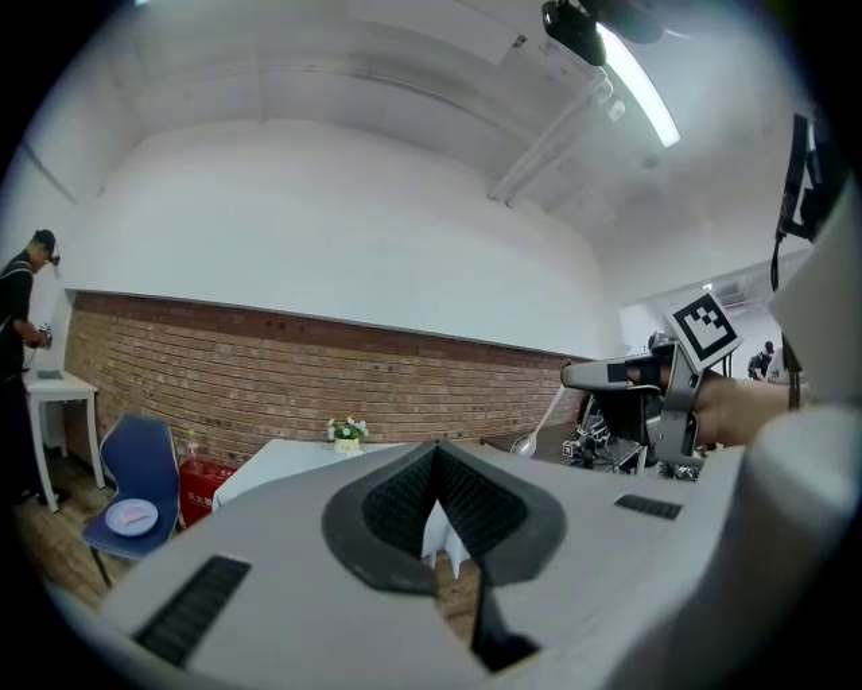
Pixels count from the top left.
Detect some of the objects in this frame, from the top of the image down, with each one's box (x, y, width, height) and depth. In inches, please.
1. potted plant: [327, 416, 41, 37]; 34.5 in
2. white table: [213, 439, 257, 139]; 27.2 in

